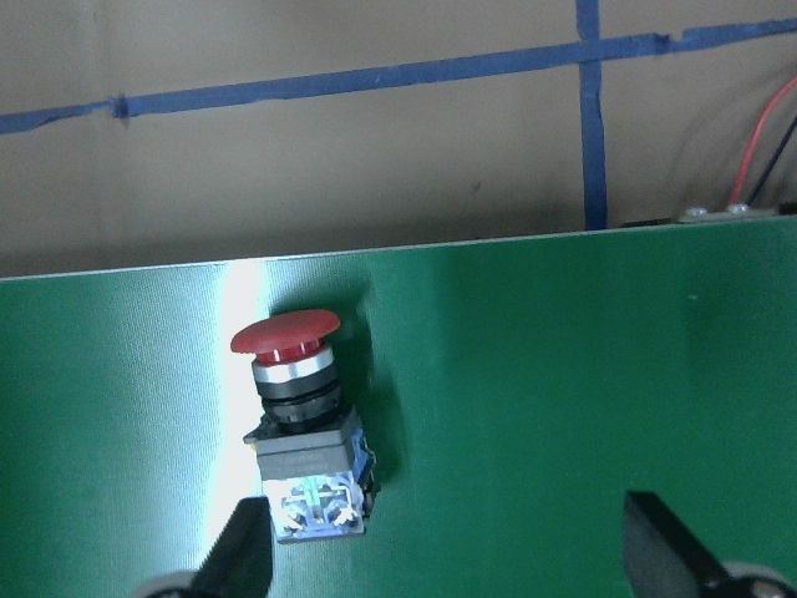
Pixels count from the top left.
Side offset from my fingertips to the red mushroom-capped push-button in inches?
left by 2.0
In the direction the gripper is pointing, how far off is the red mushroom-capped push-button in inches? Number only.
1.9
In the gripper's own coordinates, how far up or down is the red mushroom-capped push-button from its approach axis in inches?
up by 1.5
